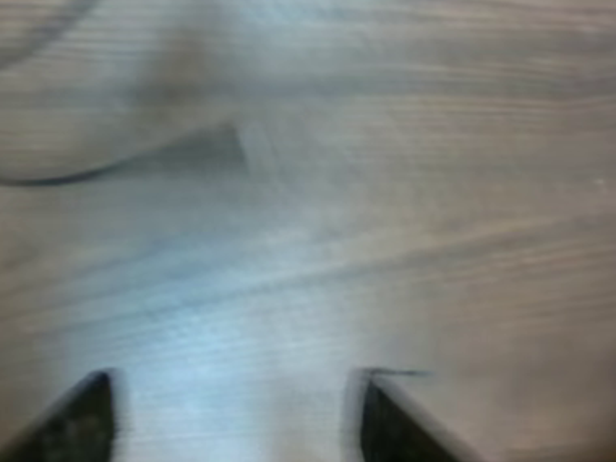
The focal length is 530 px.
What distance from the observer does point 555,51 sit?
308 millimetres

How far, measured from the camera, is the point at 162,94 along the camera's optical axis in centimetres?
27.5

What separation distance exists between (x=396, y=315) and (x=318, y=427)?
9.9 cm

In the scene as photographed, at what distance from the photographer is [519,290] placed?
0.362 metres

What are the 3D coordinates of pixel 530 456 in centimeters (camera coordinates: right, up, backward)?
(16.4, -16.8, -41.8)

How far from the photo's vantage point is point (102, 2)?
0.252 meters

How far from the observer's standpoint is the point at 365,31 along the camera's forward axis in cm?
28.4

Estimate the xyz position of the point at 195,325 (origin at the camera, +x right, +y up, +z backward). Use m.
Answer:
(-0.072, -0.059, -0.328)

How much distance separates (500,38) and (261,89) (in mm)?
134

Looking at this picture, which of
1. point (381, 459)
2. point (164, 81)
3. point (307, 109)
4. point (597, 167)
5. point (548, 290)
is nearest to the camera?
point (381, 459)

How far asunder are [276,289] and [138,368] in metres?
0.104

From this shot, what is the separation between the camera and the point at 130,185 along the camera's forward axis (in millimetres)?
289

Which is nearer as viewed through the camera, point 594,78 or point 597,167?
point 594,78

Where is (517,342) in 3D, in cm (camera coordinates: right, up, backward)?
(14.0, -7.5, -37.7)

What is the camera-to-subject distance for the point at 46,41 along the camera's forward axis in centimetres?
25.3

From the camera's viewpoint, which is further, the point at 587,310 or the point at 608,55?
the point at 587,310

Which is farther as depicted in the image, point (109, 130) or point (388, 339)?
point (388, 339)

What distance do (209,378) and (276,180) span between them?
140 millimetres

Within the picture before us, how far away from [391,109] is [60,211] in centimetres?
19.7

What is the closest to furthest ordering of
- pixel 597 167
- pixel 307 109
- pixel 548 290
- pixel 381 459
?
pixel 381 459
pixel 307 109
pixel 597 167
pixel 548 290

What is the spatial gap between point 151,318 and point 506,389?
0.252 metres

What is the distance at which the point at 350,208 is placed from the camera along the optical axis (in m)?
0.319

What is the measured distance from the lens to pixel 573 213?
0.348 metres
